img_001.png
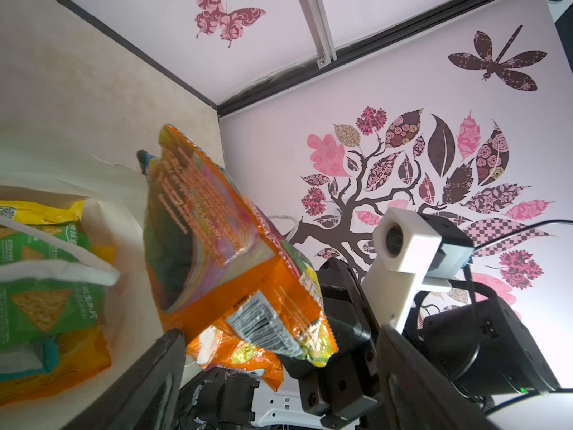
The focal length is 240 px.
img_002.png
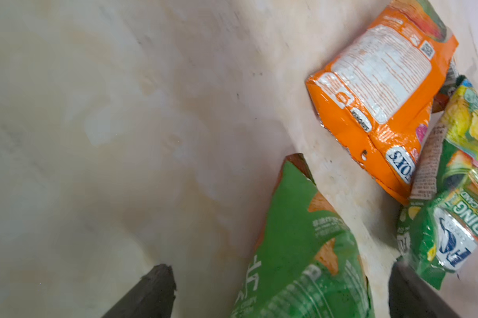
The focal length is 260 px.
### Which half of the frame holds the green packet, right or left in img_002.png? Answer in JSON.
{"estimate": "right"}

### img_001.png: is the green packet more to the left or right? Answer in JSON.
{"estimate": "left"}

